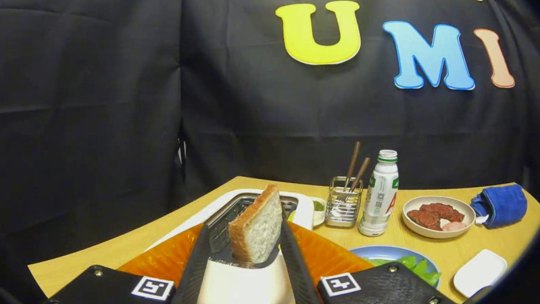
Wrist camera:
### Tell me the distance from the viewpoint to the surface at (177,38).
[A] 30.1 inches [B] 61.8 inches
[A] 30.1 inches

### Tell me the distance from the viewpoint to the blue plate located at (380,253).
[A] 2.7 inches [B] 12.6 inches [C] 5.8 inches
[B] 12.6 inches

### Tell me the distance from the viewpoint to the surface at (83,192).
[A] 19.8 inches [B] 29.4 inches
[A] 19.8 inches

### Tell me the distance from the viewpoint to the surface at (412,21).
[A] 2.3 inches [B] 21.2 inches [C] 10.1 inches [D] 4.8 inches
[B] 21.2 inches

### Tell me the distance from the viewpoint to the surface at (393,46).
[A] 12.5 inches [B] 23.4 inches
[B] 23.4 inches

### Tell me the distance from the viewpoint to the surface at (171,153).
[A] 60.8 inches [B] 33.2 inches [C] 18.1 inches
[B] 33.2 inches

